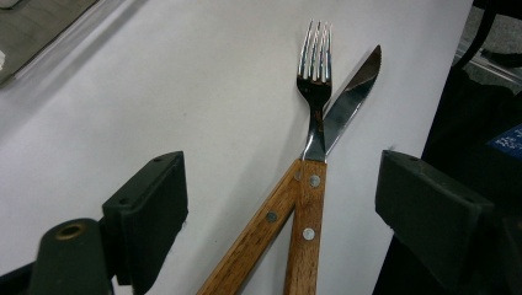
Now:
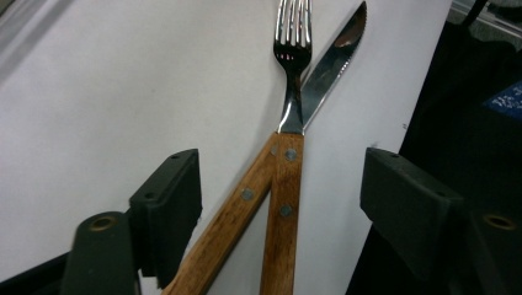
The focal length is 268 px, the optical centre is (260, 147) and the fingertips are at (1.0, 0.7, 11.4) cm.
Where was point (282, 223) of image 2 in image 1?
[304, 246]
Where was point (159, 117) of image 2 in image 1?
[189, 139]
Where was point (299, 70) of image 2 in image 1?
[321, 103]
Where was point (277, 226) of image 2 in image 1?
[300, 249]
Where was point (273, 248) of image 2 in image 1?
[296, 271]
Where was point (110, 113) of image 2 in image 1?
[143, 133]
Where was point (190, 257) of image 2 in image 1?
[215, 275]
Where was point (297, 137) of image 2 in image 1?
[320, 164]
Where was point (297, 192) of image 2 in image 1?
[319, 216]
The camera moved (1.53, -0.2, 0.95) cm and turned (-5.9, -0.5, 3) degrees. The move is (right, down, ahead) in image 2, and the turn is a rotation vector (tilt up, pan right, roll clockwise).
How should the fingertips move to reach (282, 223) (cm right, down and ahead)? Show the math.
Match in image 1: (304, 246)
Lens distortion: small
Without the rotation = (304, 246) rotated by (5.9, 0.5, -3) degrees = (309, 213)
Shift in x = 309 - 282 = 27 px
Pixels from centre = 309 - 260 = 49 px
Depth = (focal length * move right - pixels from centre * move ahead) / shift = (268 * 1.53 - 49 * 0.95) / 27 = (410.04 - 46.55) / 27 = 363.49 / 27 = 13.5 cm
Right of the camera = (x - centre x) * depth / focal length = (282 - 260) * 13.5 / 268 = 1.1 cm
Down from the camera = (y - centre y) * depth / focal length = (223 - 147) * 13.5 / 268 = 3.8 cm
Offset = (right, down, depth) - fingertips = (1.1, 3.8, 13.5) - (1.0, 0.7, 11.4) = (0.1, 3.1, 2.1) cm
If I closed now, would that point be between the fingertips? no
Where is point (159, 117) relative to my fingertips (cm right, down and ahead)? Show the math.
Match in image 1: (189, 139)
Lens distortion: small
Without the rotation = (189, 139) rotated by (5.9, 0.5, -3) degrees = (190, 115)
Shift in x = 190 - 159 = 31 px
Pixels from centre = 190 - 260 = -70 px
Depth = (focal length * move right - pixels from centre * move ahead) / shift = (268 * 1.53 - (-70) * 0.95) / 31 = (410.04 - (-66.5)) / 31 = 476.54 / 31 = 15.4 cm
Right of the camera = (x - centre x) * depth / focal length = (159 - 260) * 15.4 / 268 = -5.8 cm
Down from the camera = (y - centre y) * depth / focal length = (117 - 147) * 15.4 / 268 = -1.7 cm
Offset = (right, down, depth) - fingertips = (-5.8, -1.7, 15.4) - (1.0, 0.7, 11.4) = (-6.8, -2.4, 4.0) cm
If I closed now, would that point be between the fingertips? no
